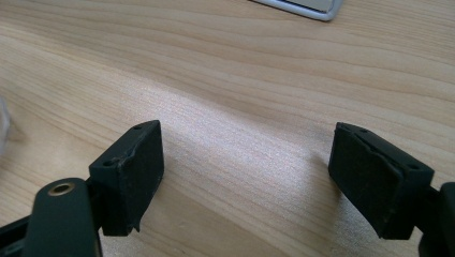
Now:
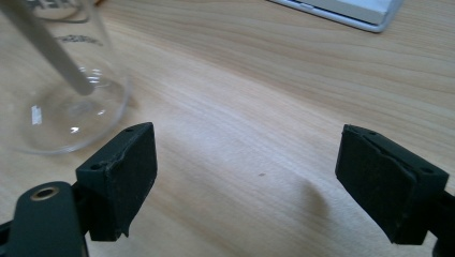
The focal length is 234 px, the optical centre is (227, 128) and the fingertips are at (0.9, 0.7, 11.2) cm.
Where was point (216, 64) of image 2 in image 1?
[133, 74]
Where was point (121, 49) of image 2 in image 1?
[12, 61]
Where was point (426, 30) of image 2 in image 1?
[379, 15]
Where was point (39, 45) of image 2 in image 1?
out of view
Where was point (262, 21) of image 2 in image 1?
[193, 14]
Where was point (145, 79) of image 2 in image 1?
[40, 102]
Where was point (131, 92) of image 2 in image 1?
[19, 122]
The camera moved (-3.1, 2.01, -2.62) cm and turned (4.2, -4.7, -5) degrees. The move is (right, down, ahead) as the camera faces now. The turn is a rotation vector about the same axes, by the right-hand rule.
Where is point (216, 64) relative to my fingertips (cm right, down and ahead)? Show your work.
Match in image 1: (133, 74)
Lens distortion: small
Without the rotation = (133, 74) rotated by (-4.2, 4.7, 5) degrees = (160, 86)
Shift in x = 160 - 216 = -56 px
Pixels from centre = 160 - 227 = -67 px
Depth = (focal length · move right - pixels from centre · move ahead) / shift = (234 · (-3.1) - (-67) · (-2.62)) / (-56) = (-725.4 - 175.54) / (-56) = -900.94 / (-56) = 16.1 cm
Right of the camera = (x - centre x) · depth / focal length = (216 - 227) · 16.1 / 234 = -0.8 cm
Down from the camera = (y - centre y) · depth / focal length = (64 - 128) · 16.1 / 234 = -4.4 cm
Offset = (right, down, depth) - fingertips = (-0.8, -4.4, 16.1) - (0.9, 0.7, 11.2) = (-1.7, -5.1, 4.9) cm
Would the fingertips close on that exact spot? no
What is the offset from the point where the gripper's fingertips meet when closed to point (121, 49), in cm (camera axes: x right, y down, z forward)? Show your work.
Match in image 1: (12, 61)
Lens distortion: small
Without the rotation = (12, 61) rotated by (-4.2, 4.7, 5) degrees = (54, 67)
Shift in x = 54 - 121 = -67 px
Pixels from centre = 54 - 227 = -173 px
Depth = (focal length · move right - pixels from centre · move ahead) / shift = (234 · (-3.1) - (-173) · (-2.62)) / (-67) = (-725.4 - 453.26) / (-67) = -1178.66 / (-67) = 17.6 cm
Right of the camera = (x - centre x) · depth / focal length = (121 - 227) · 17.6 / 234 = -8.0 cm
Down from the camera = (y - centre y) · depth / focal length = (49 - 128) · 17.6 / 234 = -5.9 cm
Offset = (right, down, depth) - fingertips = (-8.0, -5.9, 17.6) - (0.9, 0.7, 11.2) = (-8.9, -6.6, 6.4) cm
Would the fingertips close on that exact spot? no
